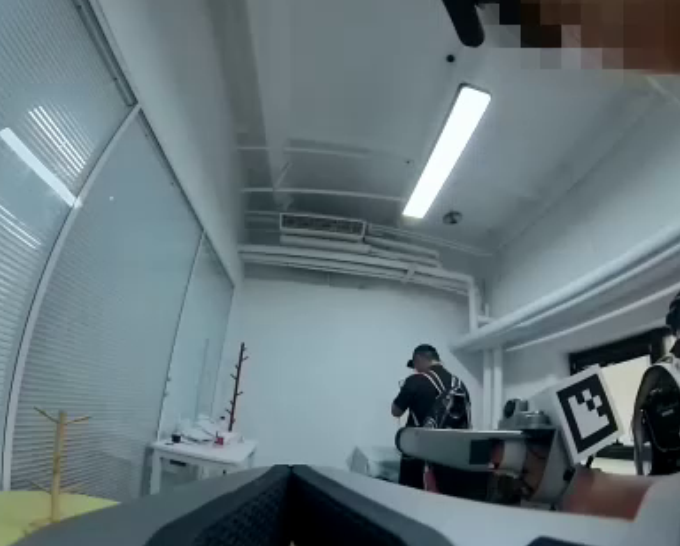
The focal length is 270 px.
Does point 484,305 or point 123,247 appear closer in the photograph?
point 123,247

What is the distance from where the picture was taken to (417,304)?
3383 millimetres

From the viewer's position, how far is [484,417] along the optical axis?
264.4 centimetres

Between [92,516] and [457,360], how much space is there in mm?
3594

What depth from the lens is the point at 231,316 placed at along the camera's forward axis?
2751 mm

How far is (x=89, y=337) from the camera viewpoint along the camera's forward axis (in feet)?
2.599

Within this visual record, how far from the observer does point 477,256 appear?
3522 millimetres

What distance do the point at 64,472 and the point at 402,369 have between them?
3060mm

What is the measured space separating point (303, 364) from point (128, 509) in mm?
2849

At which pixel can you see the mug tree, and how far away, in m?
(59, 461), 0.308 m

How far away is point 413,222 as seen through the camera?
3153 millimetres

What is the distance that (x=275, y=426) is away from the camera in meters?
2.352

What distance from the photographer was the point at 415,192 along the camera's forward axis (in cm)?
219.4

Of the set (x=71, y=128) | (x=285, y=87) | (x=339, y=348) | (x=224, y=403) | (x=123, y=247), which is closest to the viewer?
(x=71, y=128)

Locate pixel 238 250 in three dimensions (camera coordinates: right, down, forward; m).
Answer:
(-1.106, -0.274, 2.840)

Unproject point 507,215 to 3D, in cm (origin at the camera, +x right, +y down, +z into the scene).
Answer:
(185.3, -68.9, 288.9)

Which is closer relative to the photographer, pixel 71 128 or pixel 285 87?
pixel 71 128

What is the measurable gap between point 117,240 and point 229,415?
6.725ft
